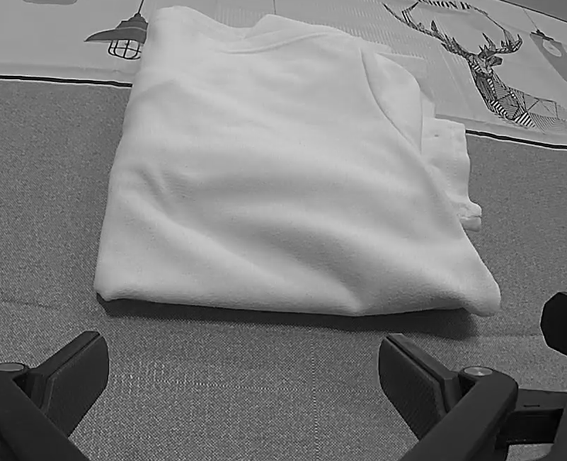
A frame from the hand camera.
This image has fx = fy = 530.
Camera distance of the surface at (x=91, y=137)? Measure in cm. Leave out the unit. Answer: 36.0
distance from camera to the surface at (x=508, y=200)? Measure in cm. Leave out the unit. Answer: 40.7
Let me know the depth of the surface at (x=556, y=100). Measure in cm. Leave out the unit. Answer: 53.3
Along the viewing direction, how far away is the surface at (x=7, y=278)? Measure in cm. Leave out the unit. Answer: 28.0
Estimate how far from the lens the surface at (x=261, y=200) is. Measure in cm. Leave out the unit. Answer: 30.7
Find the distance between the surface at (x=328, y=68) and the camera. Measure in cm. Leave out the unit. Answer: 38.9
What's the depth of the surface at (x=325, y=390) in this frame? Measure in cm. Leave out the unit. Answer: 27.9
